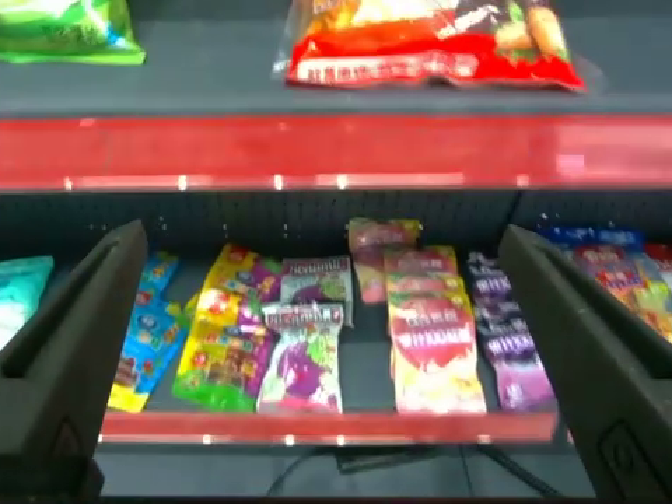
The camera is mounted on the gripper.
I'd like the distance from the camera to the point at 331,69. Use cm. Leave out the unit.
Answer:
28.2
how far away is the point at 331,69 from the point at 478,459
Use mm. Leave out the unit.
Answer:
867
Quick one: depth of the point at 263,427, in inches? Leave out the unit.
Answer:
22.0
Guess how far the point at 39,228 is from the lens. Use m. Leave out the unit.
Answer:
0.666
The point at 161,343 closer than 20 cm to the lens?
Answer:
no
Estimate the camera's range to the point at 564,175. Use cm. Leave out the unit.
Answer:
28.4
